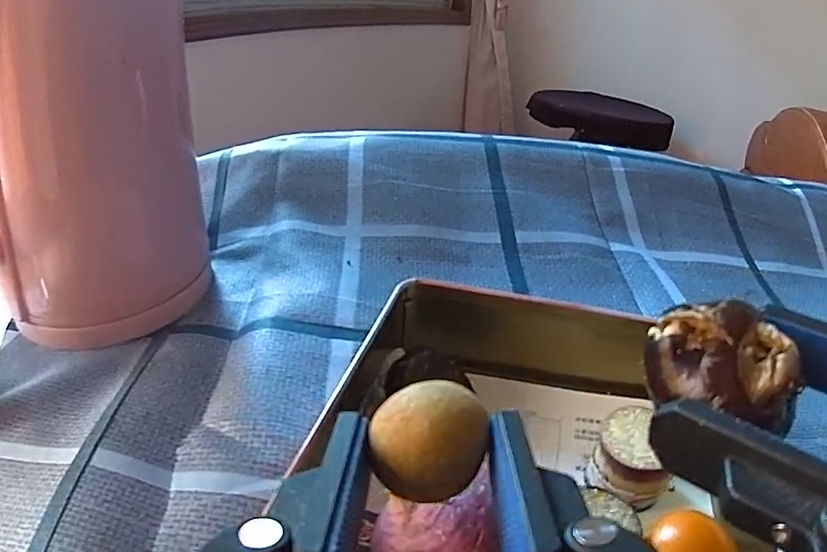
Would a 0.01 meters slot accommodate the tan round fruit at (426, 430) widthwise? (Y/N)
N
How far back from the lens is the dark wrinkled fruit at (720, 354)?
about 0.11 meters
What's the depth to the tan round fruit at (426, 430)?
about 0.11 meters
